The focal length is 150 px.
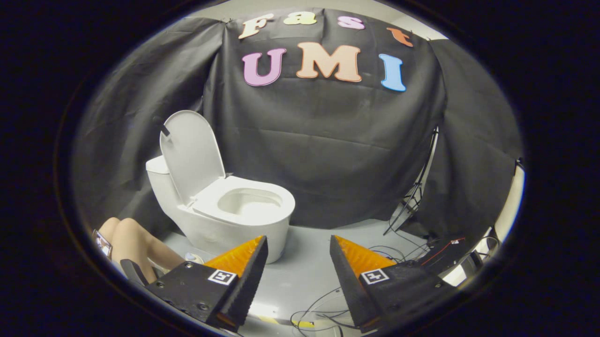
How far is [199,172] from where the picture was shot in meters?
0.560

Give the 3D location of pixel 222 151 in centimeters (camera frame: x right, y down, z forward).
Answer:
(-48.4, -13.3, 79.4)

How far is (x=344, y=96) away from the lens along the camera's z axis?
633 millimetres

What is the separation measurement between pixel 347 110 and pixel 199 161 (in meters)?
0.746

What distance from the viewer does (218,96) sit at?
67.9 cm

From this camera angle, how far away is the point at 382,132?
0.661 metres

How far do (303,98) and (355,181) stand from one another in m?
0.556

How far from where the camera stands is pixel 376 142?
0.684 m

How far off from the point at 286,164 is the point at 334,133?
0.301m

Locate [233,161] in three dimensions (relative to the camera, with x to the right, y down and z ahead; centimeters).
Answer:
(-41.1, -6.5, 81.1)

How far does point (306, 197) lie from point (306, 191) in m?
0.043

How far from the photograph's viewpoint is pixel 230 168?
82.7 centimetres

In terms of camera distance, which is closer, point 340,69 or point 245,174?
point 340,69

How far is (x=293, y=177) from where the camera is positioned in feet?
2.618

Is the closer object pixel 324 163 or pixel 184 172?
pixel 184 172

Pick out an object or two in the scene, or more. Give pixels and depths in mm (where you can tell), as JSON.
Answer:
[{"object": "dark folded tripod stand", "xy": [415, 196]}, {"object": "rounded white plastic toilet lid", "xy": [192, 152]}, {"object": "black cloth wall", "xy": [328, 154], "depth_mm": 737}, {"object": "white cistern", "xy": [157, 171]}, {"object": "glossy white ceramic toilet", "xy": [220, 213]}]

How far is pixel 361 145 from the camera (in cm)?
70.2
